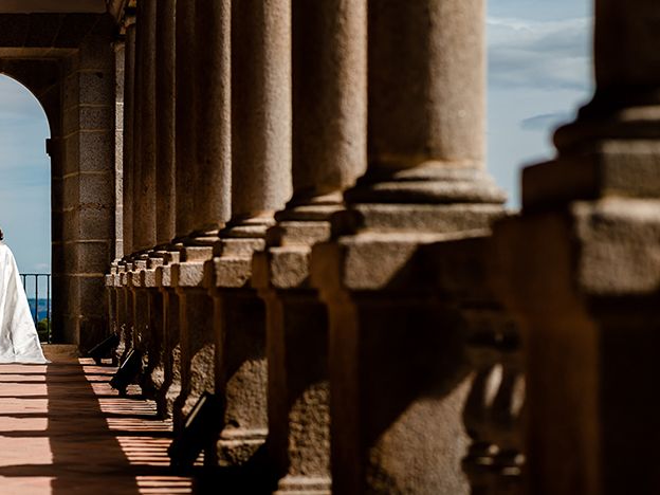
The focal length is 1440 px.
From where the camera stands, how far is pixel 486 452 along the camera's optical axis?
4426mm

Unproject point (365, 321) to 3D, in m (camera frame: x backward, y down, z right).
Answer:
(-5.08, 0.26, 0.12)

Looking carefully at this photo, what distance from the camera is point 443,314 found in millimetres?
5140

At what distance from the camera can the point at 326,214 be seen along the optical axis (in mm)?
6910

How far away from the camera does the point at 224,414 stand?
8254 mm

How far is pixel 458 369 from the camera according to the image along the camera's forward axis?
510 centimetres

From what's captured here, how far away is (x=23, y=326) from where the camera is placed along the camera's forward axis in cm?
2058

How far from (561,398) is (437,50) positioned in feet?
7.20

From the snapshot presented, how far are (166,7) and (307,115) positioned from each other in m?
8.47

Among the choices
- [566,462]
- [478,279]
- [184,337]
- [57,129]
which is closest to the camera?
[566,462]

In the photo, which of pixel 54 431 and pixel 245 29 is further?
pixel 54 431

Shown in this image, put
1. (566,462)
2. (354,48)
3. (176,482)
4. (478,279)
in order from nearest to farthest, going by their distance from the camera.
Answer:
(566,462) < (478,279) < (354,48) < (176,482)

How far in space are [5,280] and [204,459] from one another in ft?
40.2

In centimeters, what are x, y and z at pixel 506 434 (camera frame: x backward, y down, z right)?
(-436, 56, 53)

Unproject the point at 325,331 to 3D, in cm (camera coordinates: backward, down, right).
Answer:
(-683, 40, -2)

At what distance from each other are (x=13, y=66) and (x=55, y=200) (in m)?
2.29

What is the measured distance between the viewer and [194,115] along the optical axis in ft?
39.4

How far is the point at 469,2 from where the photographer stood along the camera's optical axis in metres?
5.15

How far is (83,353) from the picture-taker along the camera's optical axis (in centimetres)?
2246

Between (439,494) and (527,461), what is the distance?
5.10 feet

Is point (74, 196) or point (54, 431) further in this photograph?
point (74, 196)

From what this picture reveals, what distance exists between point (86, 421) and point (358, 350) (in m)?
6.88

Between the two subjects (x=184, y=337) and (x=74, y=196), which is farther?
(x=74, y=196)
